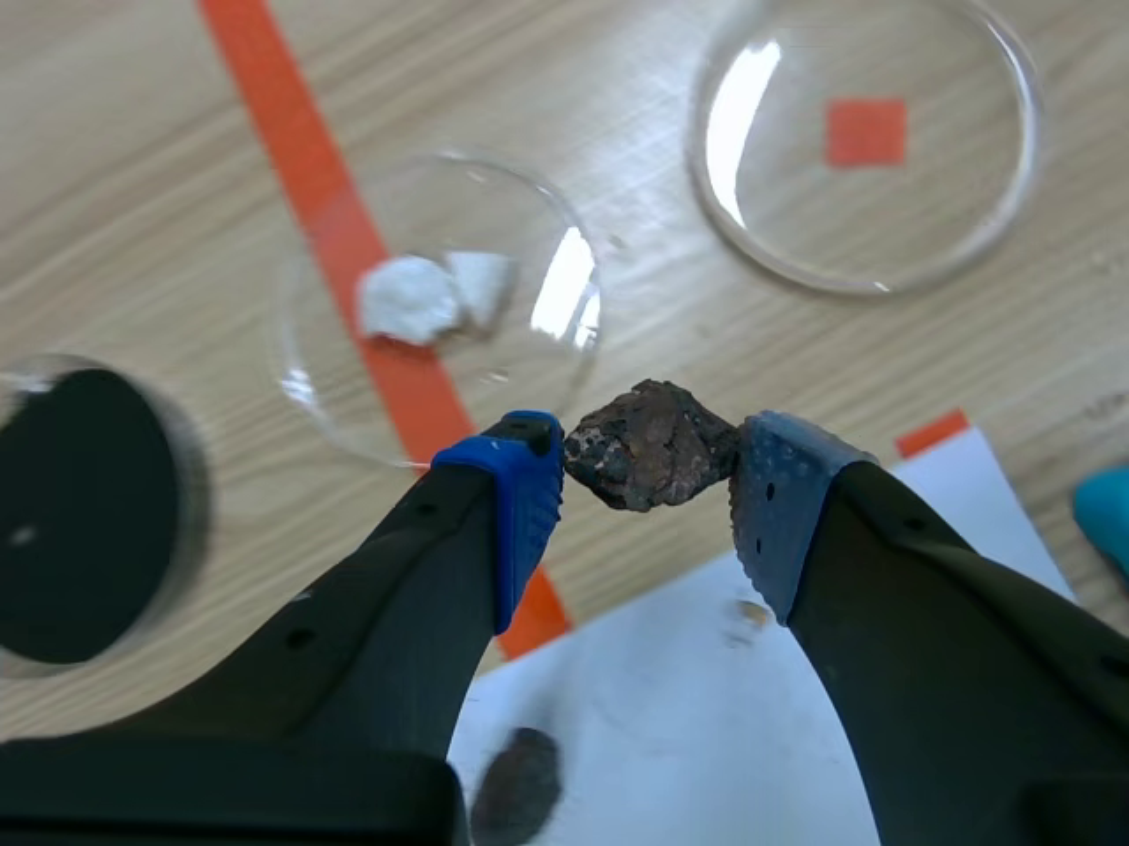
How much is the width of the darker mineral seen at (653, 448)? 27mm
